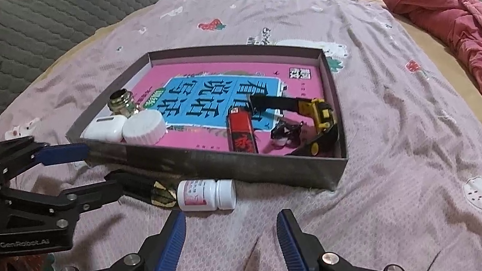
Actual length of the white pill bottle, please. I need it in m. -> approximately 0.049 m
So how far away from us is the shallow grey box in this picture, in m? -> approximately 0.188 m
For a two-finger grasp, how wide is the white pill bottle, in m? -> approximately 0.027 m
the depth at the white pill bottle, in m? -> approximately 0.180 m
